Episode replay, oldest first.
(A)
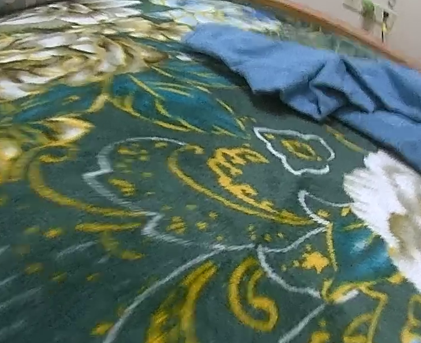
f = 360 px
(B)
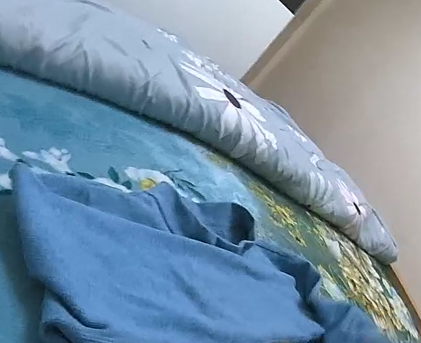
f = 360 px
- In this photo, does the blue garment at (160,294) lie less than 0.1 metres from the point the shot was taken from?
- nope
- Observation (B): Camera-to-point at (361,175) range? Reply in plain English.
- Seen from the camera, the point at (361,175) lies at a depth of 2.601 metres.
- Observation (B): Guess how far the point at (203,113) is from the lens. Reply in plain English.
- From where the picture was taken, the point at (203,113) is about 0.539 metres away.
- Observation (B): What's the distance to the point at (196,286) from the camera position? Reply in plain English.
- The point at (196,286) has a depth from the camera of 0.264 metres.
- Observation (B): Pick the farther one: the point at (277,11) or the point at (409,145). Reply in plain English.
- Out of the point at (277,11) and the point at (409,145), the one further from the camera is the point at (409,145).
